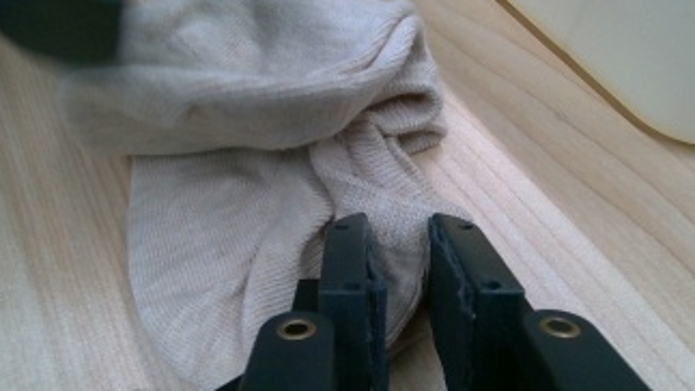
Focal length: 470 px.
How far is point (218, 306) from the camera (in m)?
0.099
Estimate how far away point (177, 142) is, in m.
0.110
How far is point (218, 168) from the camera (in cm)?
11.6
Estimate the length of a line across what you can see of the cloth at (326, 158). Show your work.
Actual size ~ 8.5 cm
Endpoints: (130, 208), (441, 130)
Size in pixels = sqrt((441 - 130)**2 + (208 - 130)**2) = 321 px
